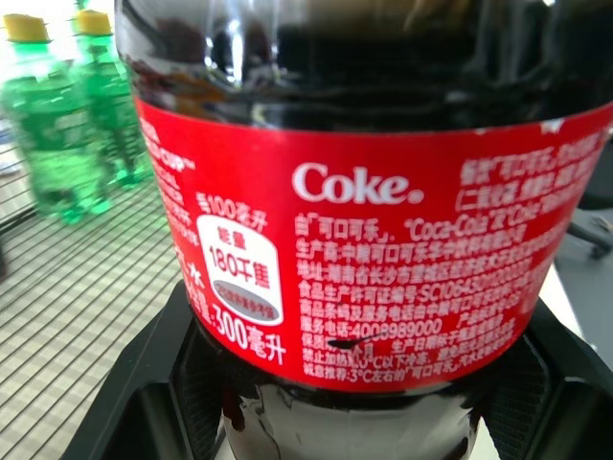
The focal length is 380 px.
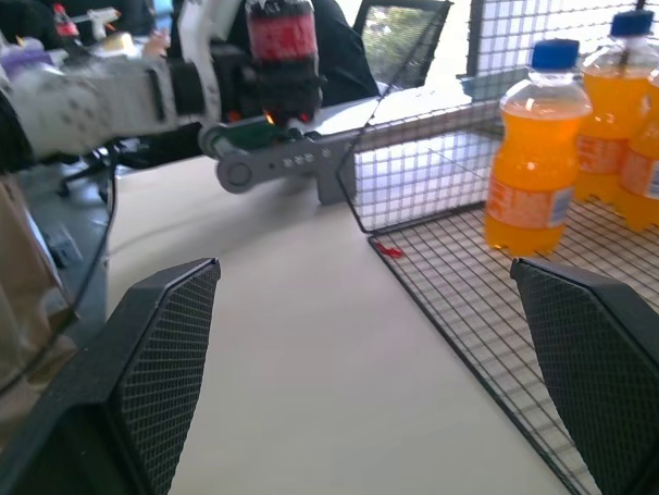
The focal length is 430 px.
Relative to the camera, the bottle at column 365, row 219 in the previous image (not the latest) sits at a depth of 1.8 inches.
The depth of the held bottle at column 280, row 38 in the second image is 14.0 inches.
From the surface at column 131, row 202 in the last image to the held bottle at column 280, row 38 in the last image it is 10.8 inches.
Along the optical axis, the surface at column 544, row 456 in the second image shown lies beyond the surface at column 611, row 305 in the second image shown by 5.8 inches.
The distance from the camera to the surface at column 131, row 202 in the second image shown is 20.0 inches.
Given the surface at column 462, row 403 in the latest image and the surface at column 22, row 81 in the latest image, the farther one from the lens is the surface at column 22, row 81 in the latest image.
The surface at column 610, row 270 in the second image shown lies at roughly 13.0 inches from the camera.
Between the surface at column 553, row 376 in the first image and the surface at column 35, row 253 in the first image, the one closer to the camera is the surface at column 553, row 376 in the first image.
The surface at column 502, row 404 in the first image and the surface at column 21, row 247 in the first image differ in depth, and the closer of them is the surface at column 502, row 404 in the first image.
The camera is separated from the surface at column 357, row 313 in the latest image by 12.5 inches.
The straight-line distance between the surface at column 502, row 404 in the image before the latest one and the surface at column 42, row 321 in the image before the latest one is 11.5 inches.
